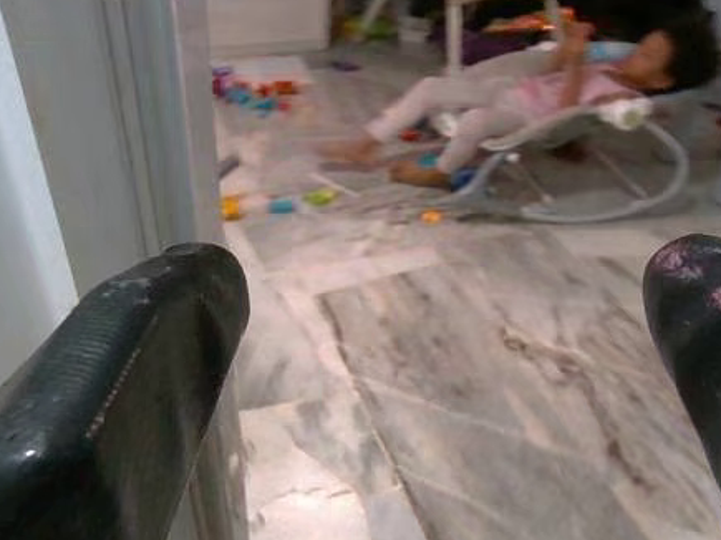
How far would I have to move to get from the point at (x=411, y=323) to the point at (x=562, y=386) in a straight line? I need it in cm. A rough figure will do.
32 cm.

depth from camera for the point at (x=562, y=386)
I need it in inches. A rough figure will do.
50 in.

